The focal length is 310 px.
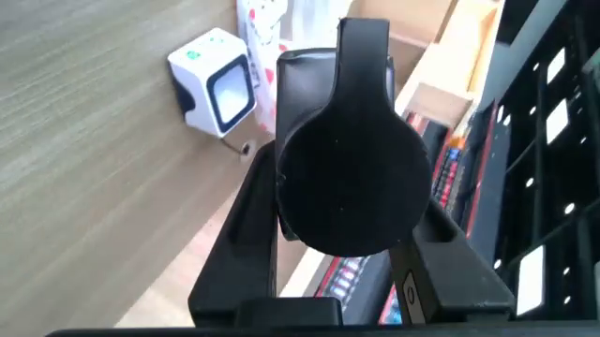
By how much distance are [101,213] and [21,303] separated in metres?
0.116

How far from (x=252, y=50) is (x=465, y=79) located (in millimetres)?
1045

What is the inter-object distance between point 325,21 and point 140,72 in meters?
0.377

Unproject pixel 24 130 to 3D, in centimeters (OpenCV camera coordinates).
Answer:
(-23.7, -3.1, 26.1)

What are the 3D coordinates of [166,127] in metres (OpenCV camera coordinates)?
(-0.181, -0.053, 0.412)

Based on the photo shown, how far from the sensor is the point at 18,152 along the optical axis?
0.865 feet

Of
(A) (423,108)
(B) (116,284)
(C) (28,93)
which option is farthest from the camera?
(A) (423,108)

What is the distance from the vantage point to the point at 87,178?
0.336m

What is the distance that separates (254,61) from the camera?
0.454 m

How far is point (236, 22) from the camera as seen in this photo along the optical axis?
1.459 ft

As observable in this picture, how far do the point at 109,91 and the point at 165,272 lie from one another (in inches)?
14.34

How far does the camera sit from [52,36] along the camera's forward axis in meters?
0.251

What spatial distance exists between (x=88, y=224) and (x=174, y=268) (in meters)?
0.231

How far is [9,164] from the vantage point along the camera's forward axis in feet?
0.859

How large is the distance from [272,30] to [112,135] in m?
0.237

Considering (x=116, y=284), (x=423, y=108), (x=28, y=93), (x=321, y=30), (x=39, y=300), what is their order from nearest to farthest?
(x=28, y=93), (x=39, y=300), (x=116, y=284), (x=321, y=30), (x=423, y=108)

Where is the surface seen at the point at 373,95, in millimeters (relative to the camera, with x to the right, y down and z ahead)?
(15, -15, 65)

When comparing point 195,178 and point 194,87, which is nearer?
point 194,87

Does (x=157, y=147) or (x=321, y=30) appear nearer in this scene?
(x=157, y=147)

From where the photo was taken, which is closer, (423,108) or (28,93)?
(28,93)

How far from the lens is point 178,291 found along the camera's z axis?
1.758 feet

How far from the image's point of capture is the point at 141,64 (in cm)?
33.5

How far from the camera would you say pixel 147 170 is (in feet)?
1.365
